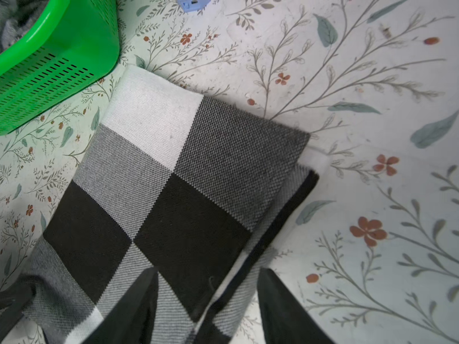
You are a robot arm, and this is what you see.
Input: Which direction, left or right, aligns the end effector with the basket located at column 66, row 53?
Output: Left
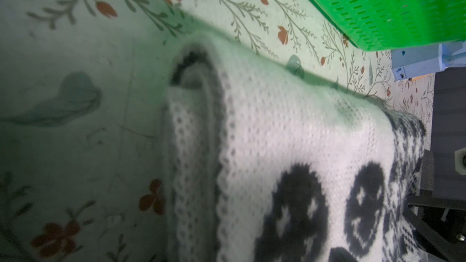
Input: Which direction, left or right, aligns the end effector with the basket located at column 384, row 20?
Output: Right
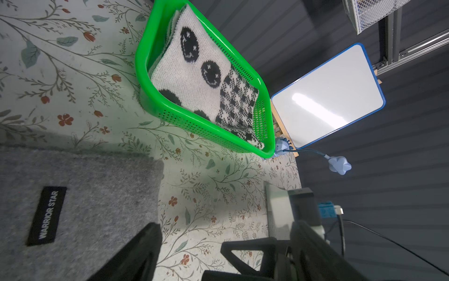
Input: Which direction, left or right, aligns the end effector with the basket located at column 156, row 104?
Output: Left
